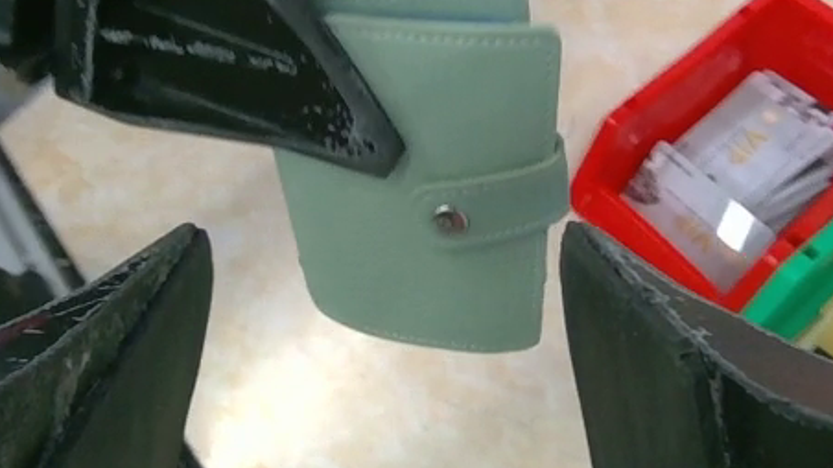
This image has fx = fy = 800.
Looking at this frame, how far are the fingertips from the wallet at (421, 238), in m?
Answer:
0.073 meters
